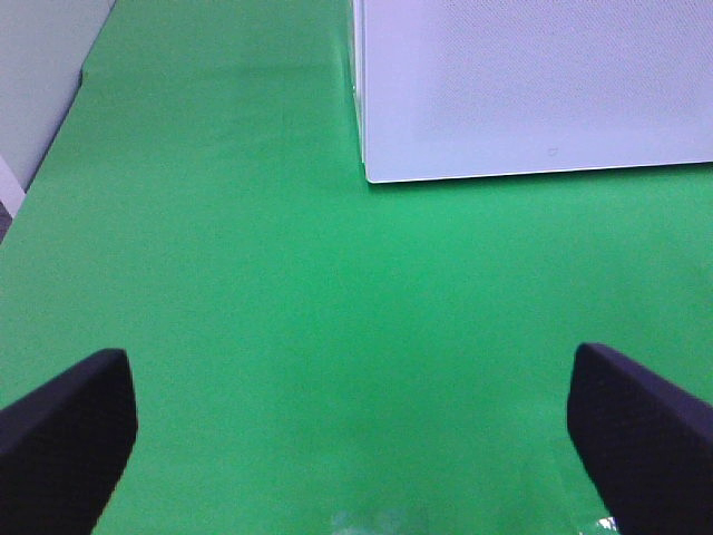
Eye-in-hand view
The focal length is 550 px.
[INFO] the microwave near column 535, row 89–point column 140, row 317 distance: 0.376 m
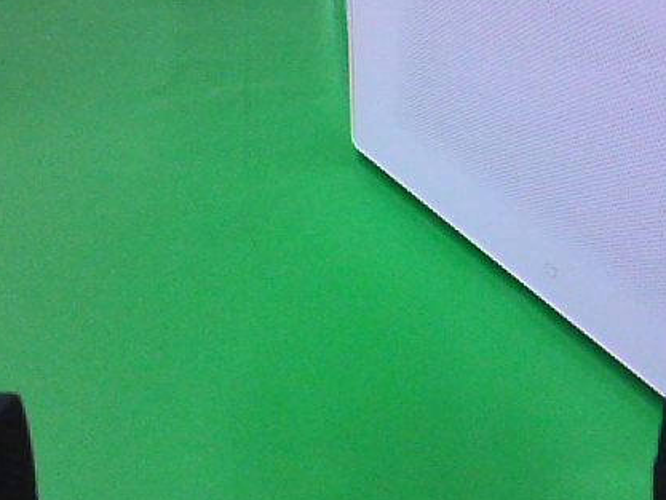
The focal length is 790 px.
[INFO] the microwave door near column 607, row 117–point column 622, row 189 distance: 0.035 m
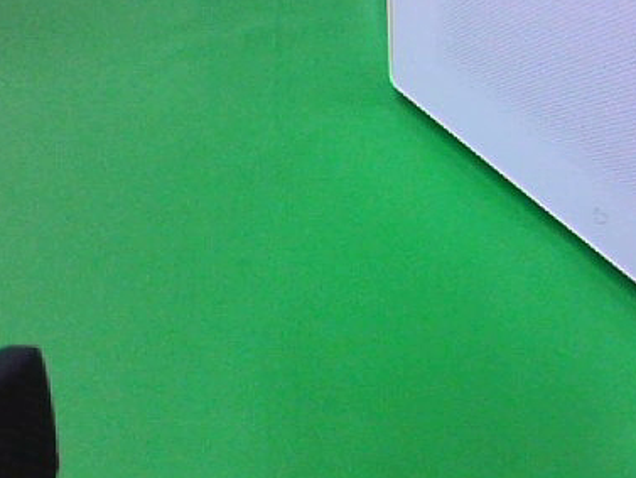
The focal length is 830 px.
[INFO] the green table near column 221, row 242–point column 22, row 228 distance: 0.117 m
